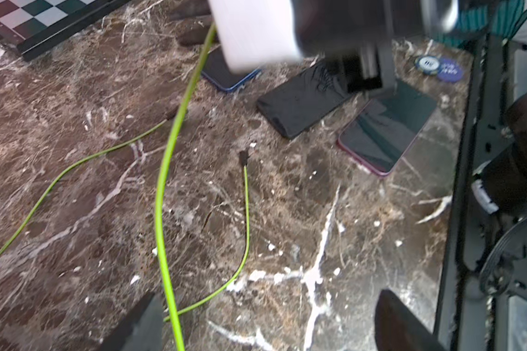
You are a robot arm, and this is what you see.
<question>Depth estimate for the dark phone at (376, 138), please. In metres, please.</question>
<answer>0.388 metres</answer>
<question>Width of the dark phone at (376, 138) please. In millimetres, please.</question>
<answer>72 millimetres</answer>
